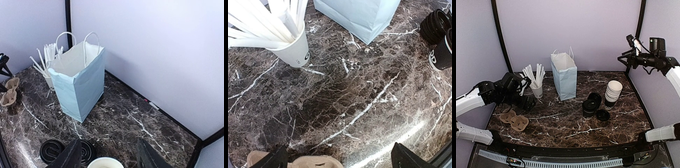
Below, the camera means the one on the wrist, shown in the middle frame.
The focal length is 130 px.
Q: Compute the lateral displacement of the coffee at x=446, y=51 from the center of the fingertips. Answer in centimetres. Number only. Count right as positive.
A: 25.0
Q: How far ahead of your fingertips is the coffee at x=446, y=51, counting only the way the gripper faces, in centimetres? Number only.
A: 16.9
